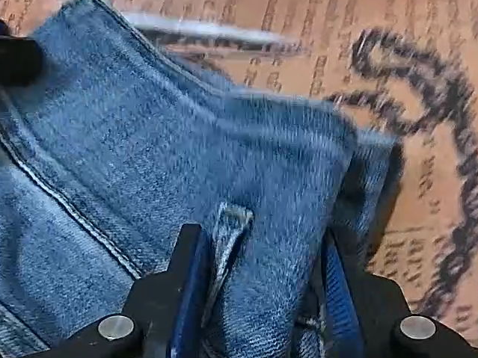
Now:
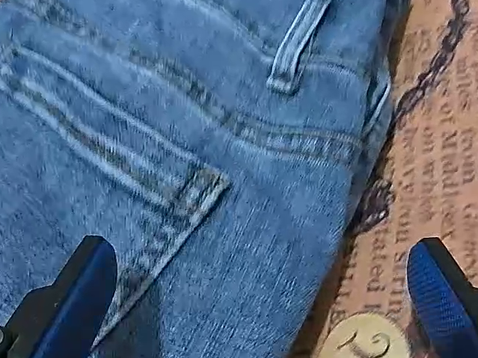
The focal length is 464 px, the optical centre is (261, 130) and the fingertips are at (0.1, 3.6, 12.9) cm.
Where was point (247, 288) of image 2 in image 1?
out of view
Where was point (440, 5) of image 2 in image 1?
[444, 198]
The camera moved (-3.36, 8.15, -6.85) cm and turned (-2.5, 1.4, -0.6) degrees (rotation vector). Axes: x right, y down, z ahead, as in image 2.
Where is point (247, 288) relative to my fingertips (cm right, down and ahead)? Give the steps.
Match in image 1: out of view, so can't triangulate
Depth: about 13.1 cm
Right of the camera: about -0.4 cm
Down from the camera: about 4.7 cm
From the fingertips = (right, down, depth) - fingertips = (-0.4, 4.7, 13.1) - (0.1, 3.6, 12.9) = (-0.5, 1.1, 0.2) cm
Between the fingers? maybe
